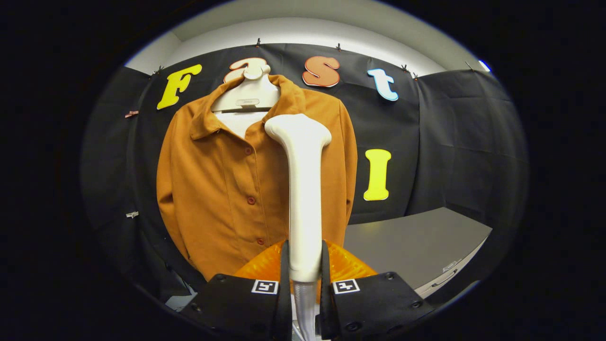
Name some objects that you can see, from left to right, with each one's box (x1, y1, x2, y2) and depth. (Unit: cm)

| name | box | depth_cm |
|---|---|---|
| orange button-up shirt | [157, 75, 357, 280] | 25.5 |
| white clothes hanger | [211, 65, 280, 114] | 26.4 |
| orange letter | [303, 56, 340, 87] | 63.9 |
| yellow letter | [364, 149, 391, 201] | 77.4 |
| blue letter | [367, 69, 398, 101] | 68.5 |

